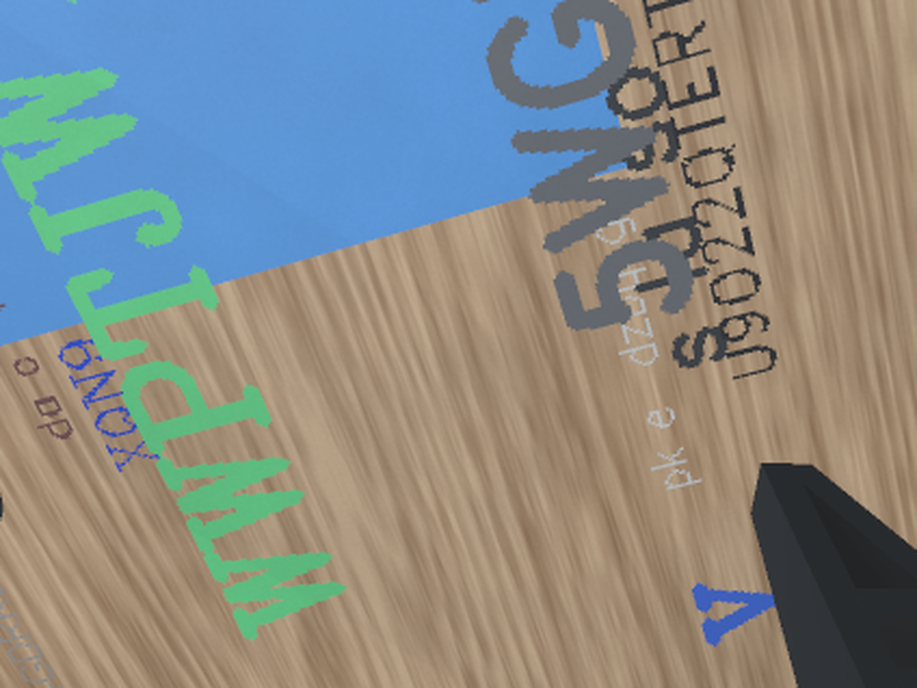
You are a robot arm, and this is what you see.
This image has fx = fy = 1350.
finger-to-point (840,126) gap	14.3 cm
